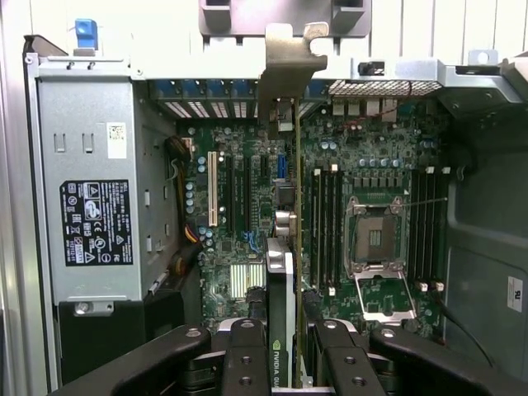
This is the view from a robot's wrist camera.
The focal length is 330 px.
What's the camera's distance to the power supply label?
0.239 m

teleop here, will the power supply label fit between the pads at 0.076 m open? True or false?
true

